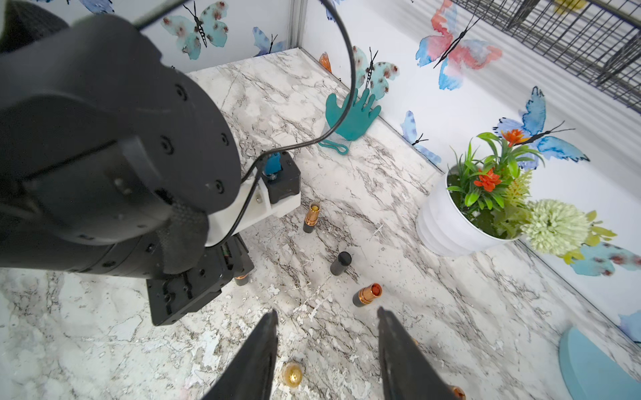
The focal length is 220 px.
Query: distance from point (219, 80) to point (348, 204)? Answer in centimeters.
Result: 39 cm
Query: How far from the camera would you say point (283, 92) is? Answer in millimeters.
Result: 535 mm
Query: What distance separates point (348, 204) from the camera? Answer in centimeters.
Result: 41 cm
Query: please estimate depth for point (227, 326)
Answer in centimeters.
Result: 28 cm
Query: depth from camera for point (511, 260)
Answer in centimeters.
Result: 43 cm
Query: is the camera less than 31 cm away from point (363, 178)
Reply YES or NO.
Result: NO
